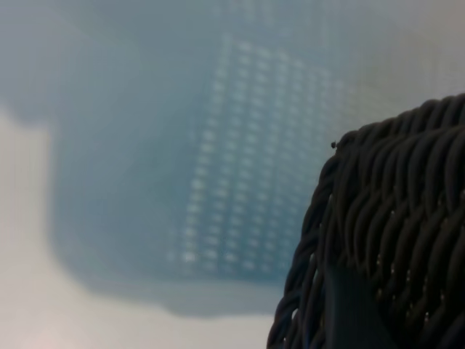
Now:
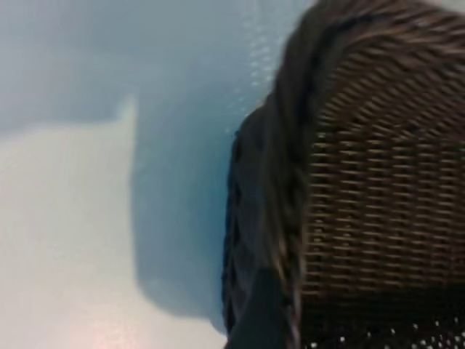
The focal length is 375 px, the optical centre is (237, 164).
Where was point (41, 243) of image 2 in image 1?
[35, 259]
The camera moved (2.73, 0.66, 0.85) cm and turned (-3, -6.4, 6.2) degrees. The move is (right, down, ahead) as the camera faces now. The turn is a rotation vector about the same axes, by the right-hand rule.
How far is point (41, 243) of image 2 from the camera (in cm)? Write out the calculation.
In image 1: (35, 259)
Lens distortion: small
Without the rotation = (35, 259) rotated by (3, 6.4, -6.2) degrees = (98, 252)
Parallax in x = 98 − 41 = 57 px
Pixels from centre = 98 − 237 = -139 px
Depth = (focal length × move right − pixels from centre × move ahead) / parallax = (375 × 2.73 − (-139) × 0.85) / 57 = (1023.75 − (-118.15)) / 57 = 1141.9 / 57 = 20.0 cm
